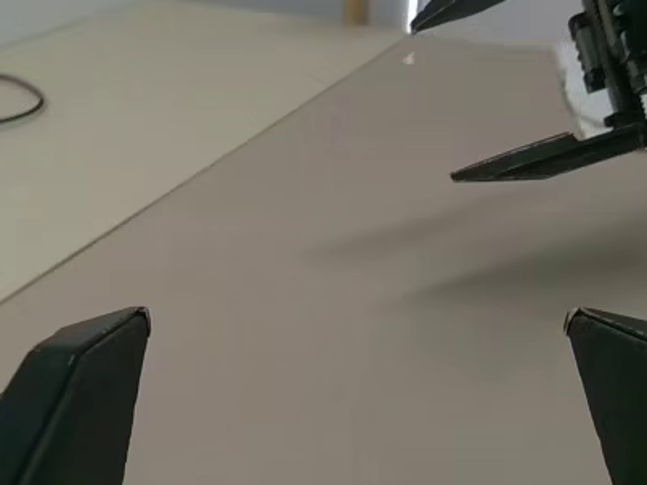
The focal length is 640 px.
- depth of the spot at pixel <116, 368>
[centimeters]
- 8.4 centimeters
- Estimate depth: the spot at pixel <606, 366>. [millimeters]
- 94 millimeters
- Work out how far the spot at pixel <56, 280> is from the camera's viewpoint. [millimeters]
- 324 millimeters
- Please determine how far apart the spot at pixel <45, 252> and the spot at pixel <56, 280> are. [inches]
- 1.3 inches
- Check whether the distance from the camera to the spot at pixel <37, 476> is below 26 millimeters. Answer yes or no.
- No
